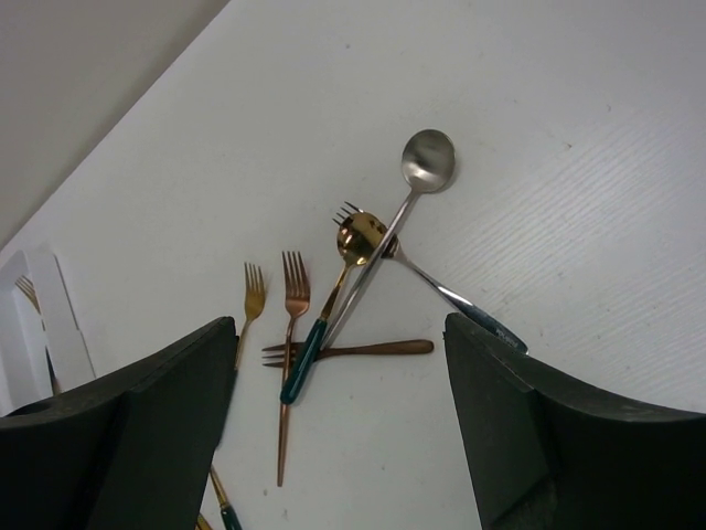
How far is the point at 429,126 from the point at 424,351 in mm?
193

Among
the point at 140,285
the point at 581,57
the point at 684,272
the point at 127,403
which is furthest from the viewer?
the point at 140,285

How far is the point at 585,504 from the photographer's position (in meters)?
0.06

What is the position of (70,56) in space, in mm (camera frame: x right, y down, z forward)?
(-316, -234, 477)

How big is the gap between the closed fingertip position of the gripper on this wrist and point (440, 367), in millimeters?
223

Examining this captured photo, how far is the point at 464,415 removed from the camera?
4.82 inches

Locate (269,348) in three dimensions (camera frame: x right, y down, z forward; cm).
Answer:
(-8.1, 7.6, 41.5)

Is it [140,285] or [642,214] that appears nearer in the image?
[642,214]

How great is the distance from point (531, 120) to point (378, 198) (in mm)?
139

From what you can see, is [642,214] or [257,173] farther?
[257,173]

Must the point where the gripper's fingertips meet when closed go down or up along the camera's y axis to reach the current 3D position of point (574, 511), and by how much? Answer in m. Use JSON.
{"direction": "down", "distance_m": 0.018}

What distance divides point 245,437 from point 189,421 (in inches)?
13.57

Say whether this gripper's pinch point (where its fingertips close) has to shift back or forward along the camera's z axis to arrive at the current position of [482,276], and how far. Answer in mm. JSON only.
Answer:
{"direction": "forward", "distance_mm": 196}

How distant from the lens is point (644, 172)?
1.006ft

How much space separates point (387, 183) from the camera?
39.0 centimetres

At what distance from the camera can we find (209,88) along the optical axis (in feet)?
1.64

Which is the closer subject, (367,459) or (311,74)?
(367,459)

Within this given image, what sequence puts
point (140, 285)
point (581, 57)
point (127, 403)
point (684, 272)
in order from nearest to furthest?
point (127, 403) → point (684, 272) → point (581, 57) → point (140, 285)

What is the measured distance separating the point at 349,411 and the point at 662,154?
0.31 meters

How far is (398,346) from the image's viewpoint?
0.36 metres

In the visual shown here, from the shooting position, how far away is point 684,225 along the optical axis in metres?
0.29

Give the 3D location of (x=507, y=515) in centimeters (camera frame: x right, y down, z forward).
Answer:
(3.1, 5.1, 8.9)

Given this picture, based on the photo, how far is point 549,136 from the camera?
0.34 m

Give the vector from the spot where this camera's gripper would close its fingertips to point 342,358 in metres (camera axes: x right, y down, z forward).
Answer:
(-0.006, 0.061, 0.238)

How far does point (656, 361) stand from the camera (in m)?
0.29

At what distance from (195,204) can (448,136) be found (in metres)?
0.28

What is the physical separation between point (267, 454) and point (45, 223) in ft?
1.53
